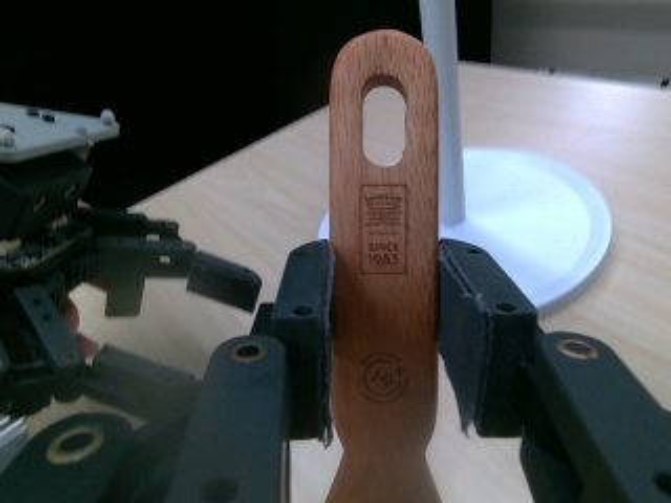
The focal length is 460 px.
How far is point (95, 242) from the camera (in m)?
0.226
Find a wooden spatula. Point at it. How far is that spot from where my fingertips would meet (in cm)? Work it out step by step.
Where the fingertips would meet: at (379, 277), depth: about 11.2 cm
Wooden spatula: at (382, 208), depth: about 8.8 cm
Forward = object depth - fingertip depth = 8.8 - 11.2 = -2.4 cm
Right of the fingertips: about -0.1 cm
Down from the fingertips: about -1.5 cm
Distance = sqrt(forward^2 + right^2 + down^2) = sqrt((-2.4)^2 + (-0.1)^2 + (-1.5)^2) = 2.8 cm
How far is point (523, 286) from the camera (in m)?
0.274
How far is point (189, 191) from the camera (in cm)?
49.9
